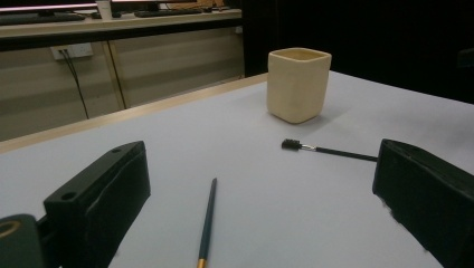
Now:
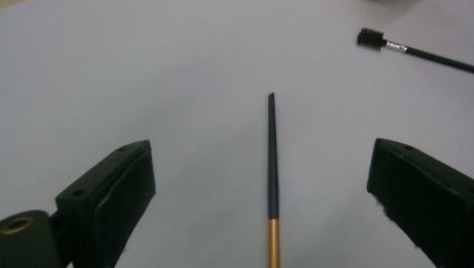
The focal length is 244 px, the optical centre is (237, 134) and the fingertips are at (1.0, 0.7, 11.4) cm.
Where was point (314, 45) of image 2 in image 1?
[250, 151]
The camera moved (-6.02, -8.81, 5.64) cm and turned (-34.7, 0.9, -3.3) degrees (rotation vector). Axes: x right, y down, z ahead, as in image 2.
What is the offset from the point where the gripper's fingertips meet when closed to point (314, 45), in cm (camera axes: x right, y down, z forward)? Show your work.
In image 1: (250, 151)
Lens distortion: small
Corrected for the turn = (250, 151) rotated by (34.7, -0.9, 3.3) degrees = (251, -10)
Shift in x = 251 - 314 = -63 px
Pixels from centre = 251 - 237 = 14 px
Depth = (focal length × move right - pixels from centre × move ahead) / shift = (244 × (-6.02) - 14 × 5.64) / (-63) = (-1468.88 - 78.96) / (-63) = -1547.84 / (-63) = 24.6 cm
Right of the camera ≈ 7.9 cm
Down from the camera ≈ -9.1 cm
Offset = (right, down, depth) - fingertips = (7.9, -9.1, 24.6) - (1.0, 0.7, 11.4) = (6.9, -9.8, 13.2) cm
Would the fingertips close on that exact spot? no
